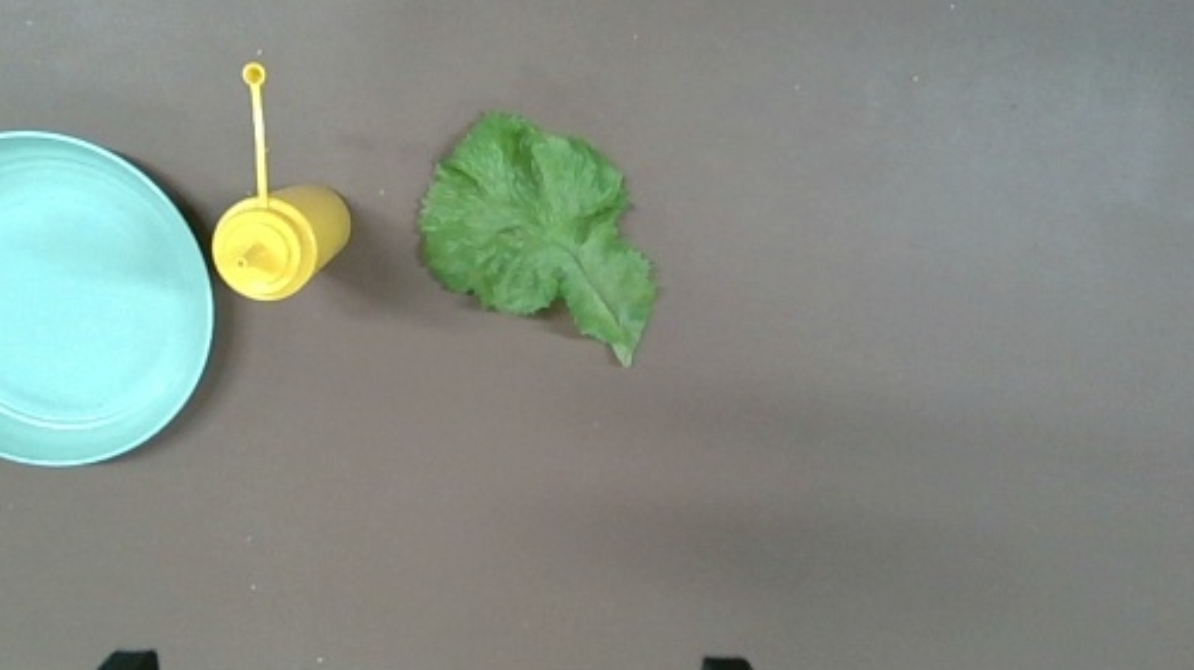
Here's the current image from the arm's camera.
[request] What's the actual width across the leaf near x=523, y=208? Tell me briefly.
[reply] The leaf near x=523, y=208 has a width of 13.9 centimetres.
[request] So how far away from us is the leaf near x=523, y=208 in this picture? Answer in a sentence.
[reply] The leaf near x=523, y=208 has a depth from the camera of 52.9 centimetres.
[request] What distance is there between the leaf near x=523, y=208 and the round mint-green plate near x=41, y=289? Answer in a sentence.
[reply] The vector from the leaf near x=523, y=208 to the round mint-green plate near x=41, y=289 has a length of 29.3 centimetres.
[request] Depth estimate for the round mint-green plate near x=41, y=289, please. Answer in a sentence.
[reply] From the viewpoint of this photo, the round mint-green plate near x=41, y=289 is 55.2 centimetres away.
